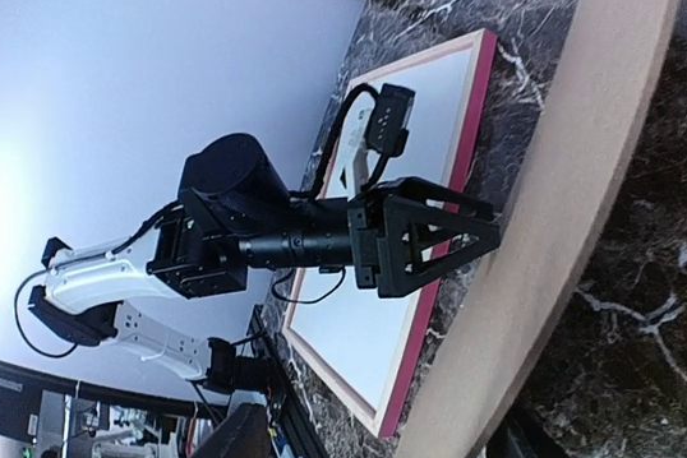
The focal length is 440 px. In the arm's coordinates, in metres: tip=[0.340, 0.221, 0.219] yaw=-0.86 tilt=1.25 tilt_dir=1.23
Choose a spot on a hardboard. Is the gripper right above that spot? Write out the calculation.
Hardboard: at (358, 337)
Spot straight below the gripper: (681, 393)
Gap right in the image ≈ -0.354 m
Gap up in the image ≈ 0.111 m
Image right, in the arm's axes = (cos(yaw), sin(yaw)) = (cos(-0.86), sin(-0.86)) = (0.652, -0.758)
Image up, in the arm's axes = (-sin(yaw), cos(yaw)) = (0.758, 0.652)
Move = gap right × image right + gap up × image up = -0.354 × (0.652, -0.758) + 0.111 × (0.758, 0.652) = (-0.147, 0.341) m
New position = tip + move = (0.340, 0.221) + (-0.147, 0.341) = (0.193, 0.562) m
Distance to move = √((-0.147)² + 0.341²) = 0.371 m
Lined up (within 0.02 m)? 0.371 ≥ 0.02, so no
